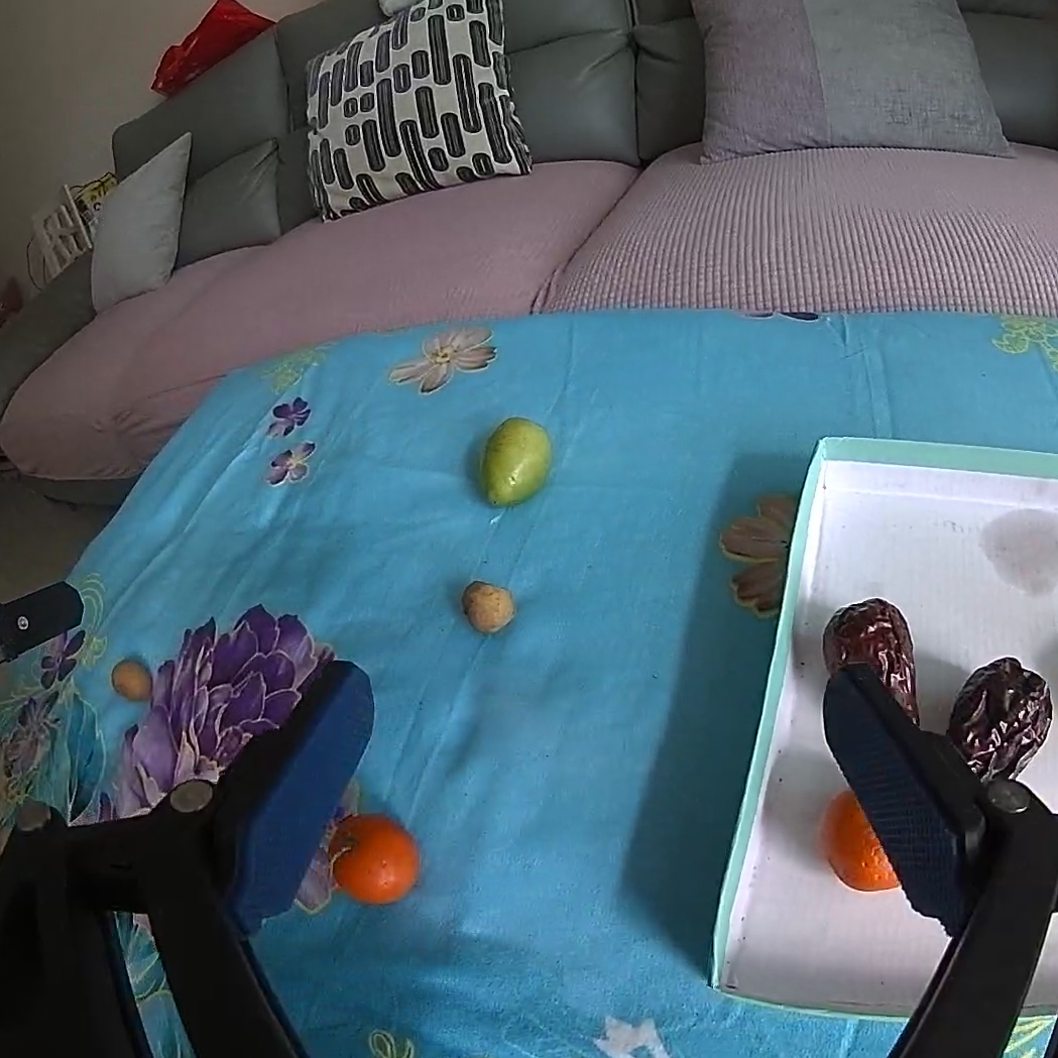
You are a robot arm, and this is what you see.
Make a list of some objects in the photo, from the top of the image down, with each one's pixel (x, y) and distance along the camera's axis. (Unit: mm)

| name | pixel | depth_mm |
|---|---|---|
| gray pillow | [234, 205] | 1068 |
| gray pillow | [136, 230] | 1033 |
| green oval fruit | [515, 463] | 313 |
| dark red dried date | [874, 632] | 190 |
| small orange fruit | [131, 679] | 269 |
| dark red dried date | [1001, 717] | 157 |
| small orange fruit | [851, 848] | 149 |
| small orange fruit | [375, 860] | 179 |

